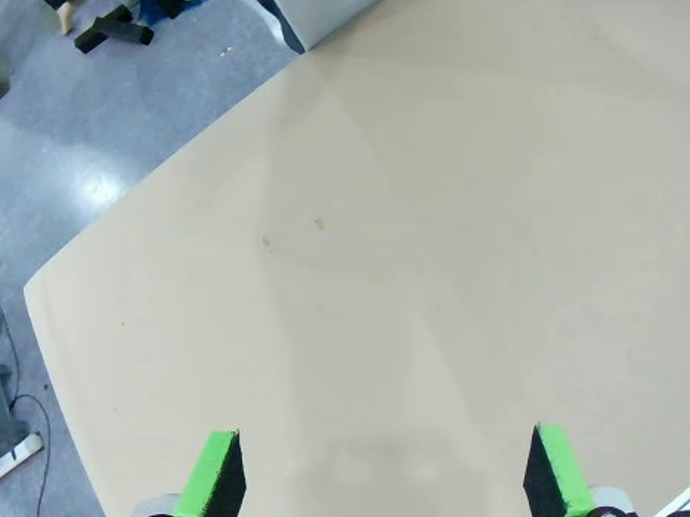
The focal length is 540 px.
| the spot at pixel column 540, row 381 depth from viewpoint | 42.4 cm |
| camera-nearest of the spot at pixel column 602, row 482 and the spot at pixel column 3, row 302 | The spot at pixel column 602, row 482 |
| the spot at pixel column 350, row 179 observed depth | 51.8 cm |
| which nearer the spot at pixel column 70, row 93 or the spot at pixel column 476, row 151 | The spot at pixel column 476, row 151 |
| dist the spot at pixel column 70, row 93 to the spot at pixel column 602, row 482 | 225.7 cm |
